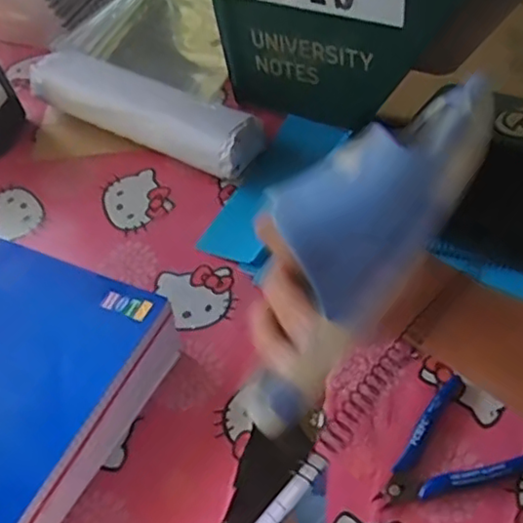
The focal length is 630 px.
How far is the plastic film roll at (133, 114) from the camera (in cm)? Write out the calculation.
Edges: (35, 63), (256, 155)
Actual size ≈ 27.5 cm
Apparent size = √((256 - 35)² + (155 - 63)²) = 239 px
Depth = focal length × actual size / apparent size = 630 × 27.5 / 239 = 72.5 cm
